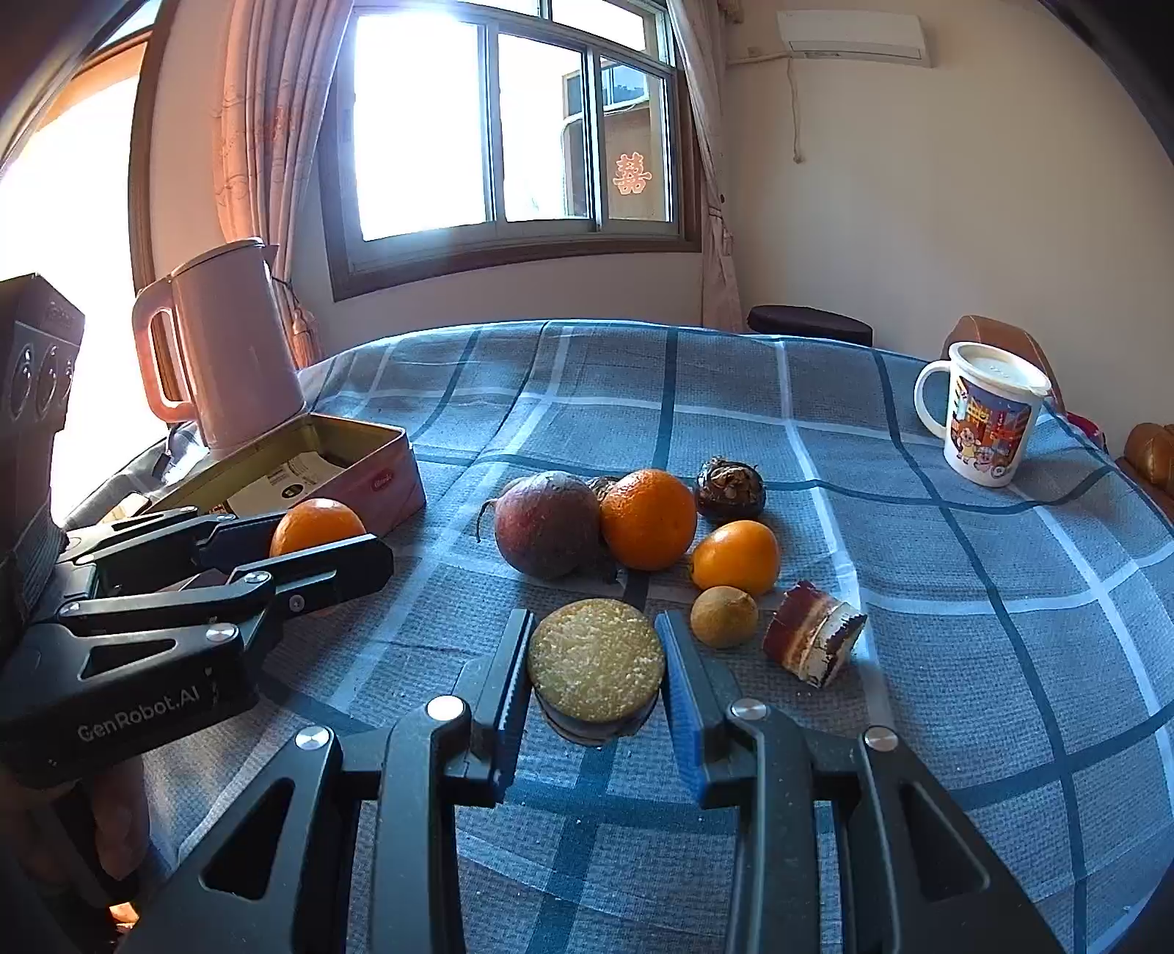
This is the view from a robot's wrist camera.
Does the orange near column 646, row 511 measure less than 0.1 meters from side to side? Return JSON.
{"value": true}
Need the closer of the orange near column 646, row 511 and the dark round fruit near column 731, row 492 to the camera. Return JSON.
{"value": "orange"}
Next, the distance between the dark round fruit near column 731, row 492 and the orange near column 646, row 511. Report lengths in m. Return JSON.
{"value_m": 0.065}
